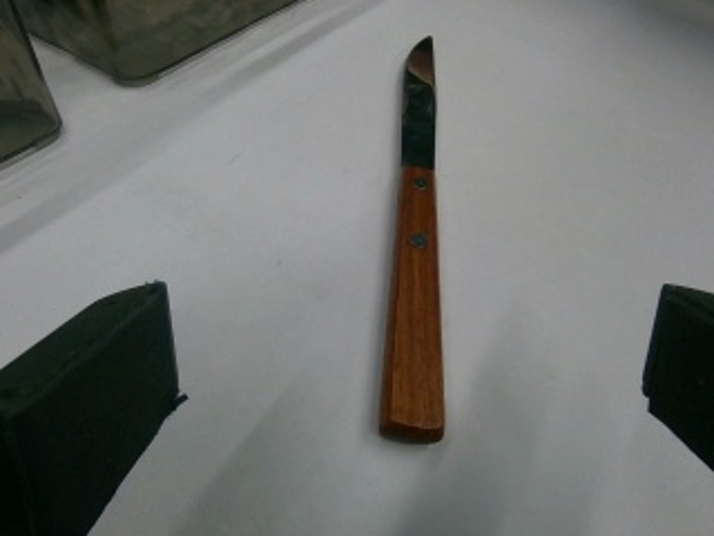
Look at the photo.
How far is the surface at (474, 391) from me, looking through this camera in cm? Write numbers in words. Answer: fourteen centimetres
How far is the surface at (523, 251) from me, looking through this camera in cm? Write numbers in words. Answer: seventeen centimetres
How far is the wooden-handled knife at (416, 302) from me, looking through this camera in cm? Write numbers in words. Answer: fourteen centimetres
